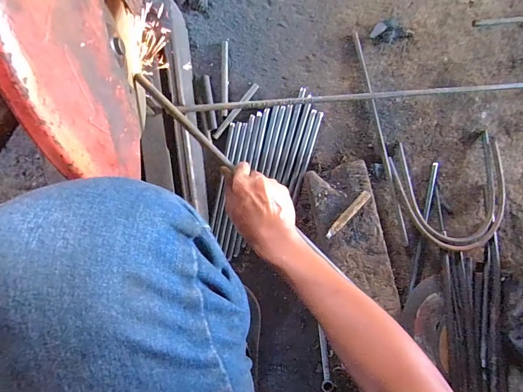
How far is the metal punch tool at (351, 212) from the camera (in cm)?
61.0
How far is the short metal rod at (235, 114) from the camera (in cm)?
64.1
